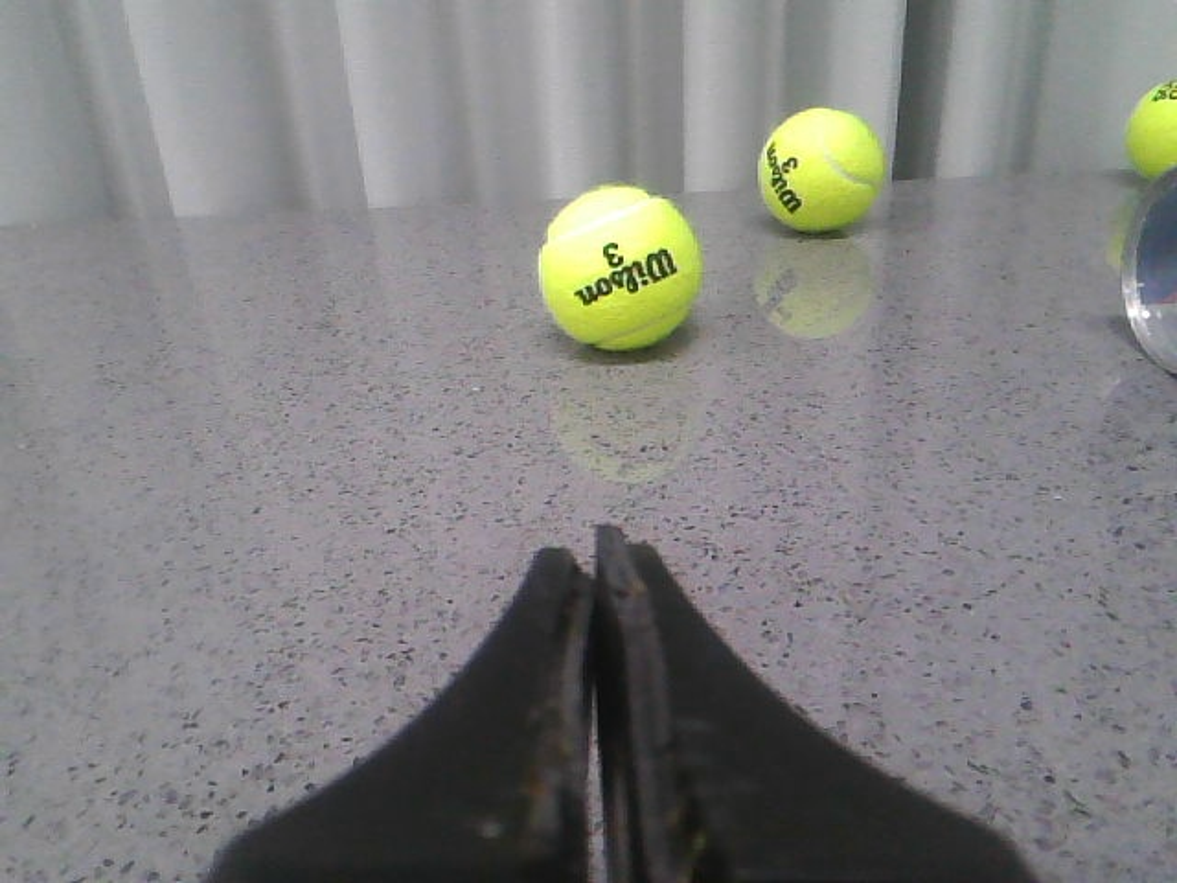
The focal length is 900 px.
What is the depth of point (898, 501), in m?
0.265
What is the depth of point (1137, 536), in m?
0.244
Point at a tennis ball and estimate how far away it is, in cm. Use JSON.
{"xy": [618, 256], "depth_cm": 33.4}
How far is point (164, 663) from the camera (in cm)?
22.1
